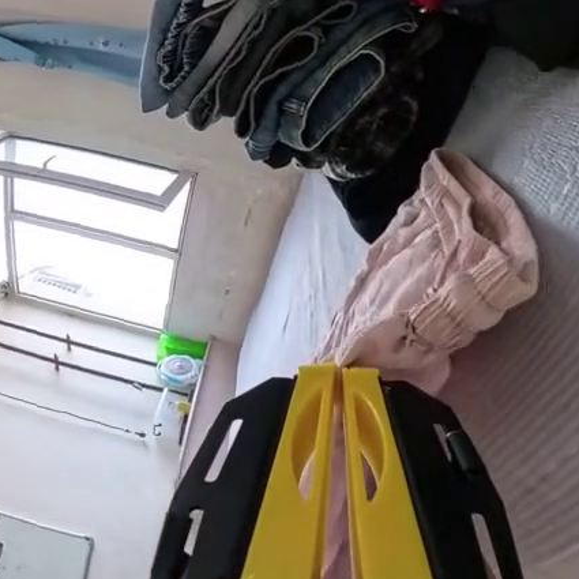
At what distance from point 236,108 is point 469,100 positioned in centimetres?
27.7

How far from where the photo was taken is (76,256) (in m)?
2.66

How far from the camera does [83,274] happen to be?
2.75 meters

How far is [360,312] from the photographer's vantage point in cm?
52.1

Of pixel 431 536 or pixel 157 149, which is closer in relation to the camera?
pixel 431 536

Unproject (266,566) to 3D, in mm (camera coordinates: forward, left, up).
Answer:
(56, 6, -48)

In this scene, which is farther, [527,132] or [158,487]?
[158,487]

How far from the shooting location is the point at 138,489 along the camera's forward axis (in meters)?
1.88

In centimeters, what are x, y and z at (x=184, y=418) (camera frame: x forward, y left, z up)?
(218.5, 64.8, -74.9)

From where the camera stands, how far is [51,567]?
4.540ft

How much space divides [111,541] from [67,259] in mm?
1976

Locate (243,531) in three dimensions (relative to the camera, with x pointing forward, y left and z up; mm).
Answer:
(62, 10, -44)

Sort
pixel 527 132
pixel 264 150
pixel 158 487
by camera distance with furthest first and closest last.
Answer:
pixel 158 487
pixel 264 150
pixel 527 132

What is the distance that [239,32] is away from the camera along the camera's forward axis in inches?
13.72

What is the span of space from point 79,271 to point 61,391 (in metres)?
0.92

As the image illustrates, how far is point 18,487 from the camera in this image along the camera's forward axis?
1666mm

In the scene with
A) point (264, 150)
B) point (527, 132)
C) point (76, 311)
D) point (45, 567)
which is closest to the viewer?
point (527, 132)

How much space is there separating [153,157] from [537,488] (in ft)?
7.53

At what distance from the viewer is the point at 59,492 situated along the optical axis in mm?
1725

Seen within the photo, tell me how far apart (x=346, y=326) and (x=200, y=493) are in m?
0.52

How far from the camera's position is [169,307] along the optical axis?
2614 mm

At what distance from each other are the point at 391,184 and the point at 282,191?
1687 millimetres

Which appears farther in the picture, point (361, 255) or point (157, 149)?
point (157, 149)
